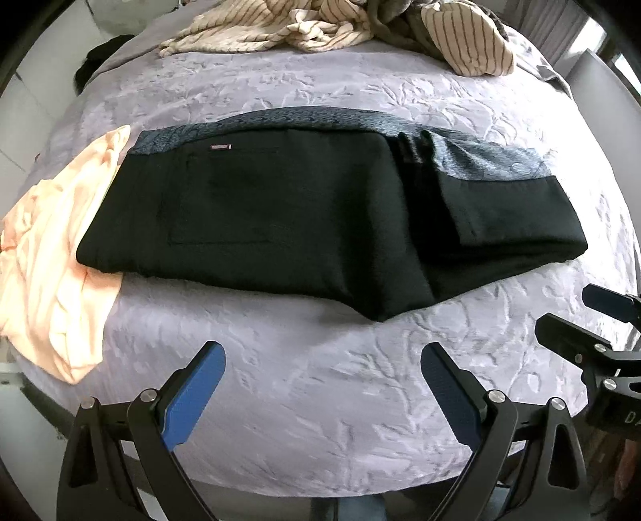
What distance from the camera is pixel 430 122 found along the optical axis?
248 millimetres

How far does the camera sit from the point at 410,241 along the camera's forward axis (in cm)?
19.8

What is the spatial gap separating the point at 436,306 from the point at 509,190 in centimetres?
16.2

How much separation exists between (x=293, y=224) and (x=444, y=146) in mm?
180

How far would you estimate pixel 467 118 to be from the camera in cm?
24.8

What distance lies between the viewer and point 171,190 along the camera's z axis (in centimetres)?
20.2

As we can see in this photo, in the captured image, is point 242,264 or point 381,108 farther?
point 381,108

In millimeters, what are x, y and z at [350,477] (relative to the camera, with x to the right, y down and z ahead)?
(24, 176, 160)

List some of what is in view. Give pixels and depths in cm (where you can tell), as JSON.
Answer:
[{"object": "peach garment", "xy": [52, 256]}, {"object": "embossed bedspread", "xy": [320, 400], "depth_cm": 18.1}]

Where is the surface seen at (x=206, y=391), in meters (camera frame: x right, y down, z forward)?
(-0.049, 0.050, 0.088)

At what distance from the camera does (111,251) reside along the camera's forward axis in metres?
0.18

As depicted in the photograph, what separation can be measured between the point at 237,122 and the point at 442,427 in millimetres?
359

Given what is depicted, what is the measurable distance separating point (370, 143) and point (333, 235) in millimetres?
112

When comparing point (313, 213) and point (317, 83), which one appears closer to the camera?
point (313, 213)

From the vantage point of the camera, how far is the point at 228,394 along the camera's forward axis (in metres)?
0.18

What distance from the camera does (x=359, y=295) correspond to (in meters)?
0.18

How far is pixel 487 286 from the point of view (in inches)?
7.87

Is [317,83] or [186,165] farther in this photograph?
[317,83]
